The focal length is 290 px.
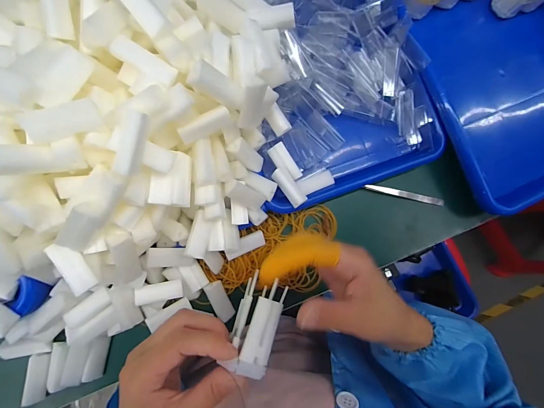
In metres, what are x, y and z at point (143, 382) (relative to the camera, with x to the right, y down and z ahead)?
(-0.088, 0.122, 0.201)

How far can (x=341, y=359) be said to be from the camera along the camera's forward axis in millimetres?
336

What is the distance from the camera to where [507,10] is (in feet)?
1.33

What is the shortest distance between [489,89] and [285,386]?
0.54m

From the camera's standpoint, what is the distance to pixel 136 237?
24.6 cm

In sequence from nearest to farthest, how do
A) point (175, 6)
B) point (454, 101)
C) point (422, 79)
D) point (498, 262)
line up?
point (175, 6)
point (422, 79)
point (454, 101)
point (498, 262)

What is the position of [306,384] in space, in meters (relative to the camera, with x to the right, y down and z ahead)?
(0.034, 0.182, 0.295)

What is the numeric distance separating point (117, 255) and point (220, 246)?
0.09m

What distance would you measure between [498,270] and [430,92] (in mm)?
1178

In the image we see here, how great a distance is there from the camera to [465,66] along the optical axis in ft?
1.63

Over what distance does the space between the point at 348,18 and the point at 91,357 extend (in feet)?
1.56

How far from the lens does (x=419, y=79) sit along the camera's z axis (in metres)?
0.37

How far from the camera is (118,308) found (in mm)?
289

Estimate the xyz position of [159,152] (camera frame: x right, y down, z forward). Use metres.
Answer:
(-0.085, -0.039, 0.223)

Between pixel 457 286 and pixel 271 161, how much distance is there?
568 millimetres

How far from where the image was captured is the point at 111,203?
0.22 meters

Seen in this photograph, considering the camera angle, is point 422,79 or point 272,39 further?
point 422,79

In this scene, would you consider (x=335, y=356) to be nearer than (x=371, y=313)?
No

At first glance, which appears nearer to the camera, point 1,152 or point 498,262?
point 1,152

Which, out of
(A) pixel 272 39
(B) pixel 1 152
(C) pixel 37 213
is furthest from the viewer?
(A) pixel 272 39

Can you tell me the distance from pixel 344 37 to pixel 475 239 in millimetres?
1196

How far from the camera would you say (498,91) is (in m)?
0.49

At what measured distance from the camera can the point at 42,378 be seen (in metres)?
0.31
